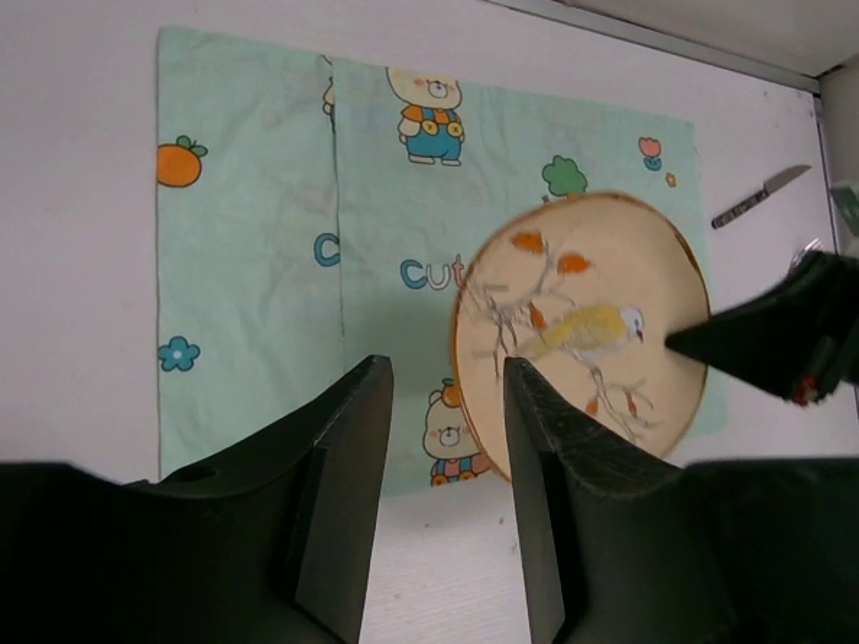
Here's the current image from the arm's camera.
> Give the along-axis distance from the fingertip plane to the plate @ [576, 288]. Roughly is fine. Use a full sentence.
The remaining forward travel before the fingers are even with the plate @ [576, 288] is 6 in.
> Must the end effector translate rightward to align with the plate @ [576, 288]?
Yes.
